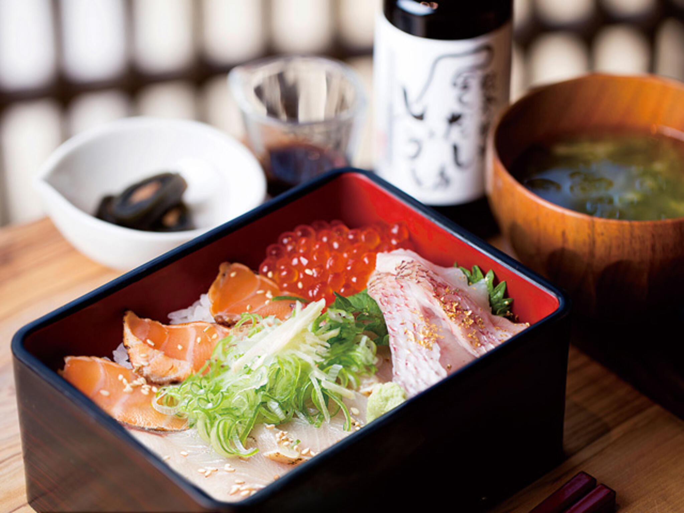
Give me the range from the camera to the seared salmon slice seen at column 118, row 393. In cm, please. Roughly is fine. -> 45
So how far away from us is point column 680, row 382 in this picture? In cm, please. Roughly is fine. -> 49
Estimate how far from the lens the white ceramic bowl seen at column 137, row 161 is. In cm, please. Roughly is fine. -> 59
